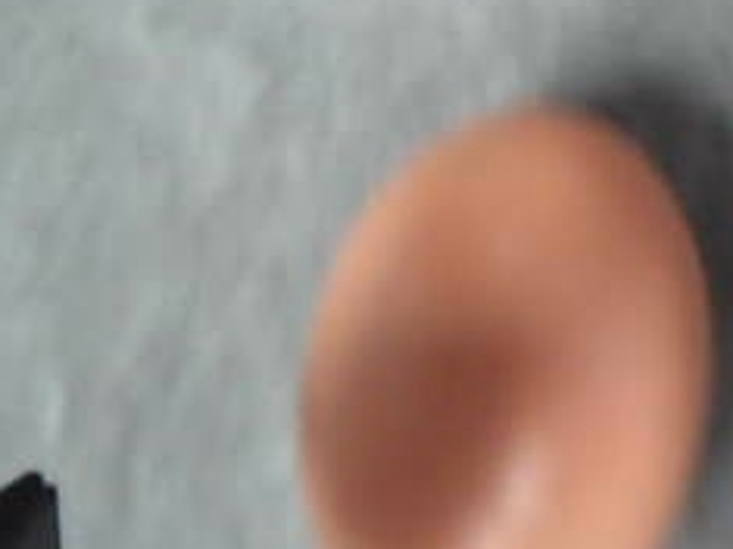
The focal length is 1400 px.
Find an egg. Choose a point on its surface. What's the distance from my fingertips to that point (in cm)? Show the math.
Where the fingertips would meet: at (422, 514), depth ≈ 12.3 cm
Egg: at (506, 366), depth ≈ 13.9 cm
Ahead = object depth - fingertip depth = 13.9 - 12.3 = 1.6 cm
Right of the fingertips ≈ 0.8 cm
Down from the fingertips ≈ -1.1 cm
Distance = √(ahead² + right² + down²) = √(1.6² + 0.8² + (-1.1)²) = 2.1 cm
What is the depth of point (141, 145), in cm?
19.2
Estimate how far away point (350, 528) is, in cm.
14.5
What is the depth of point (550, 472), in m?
0.137
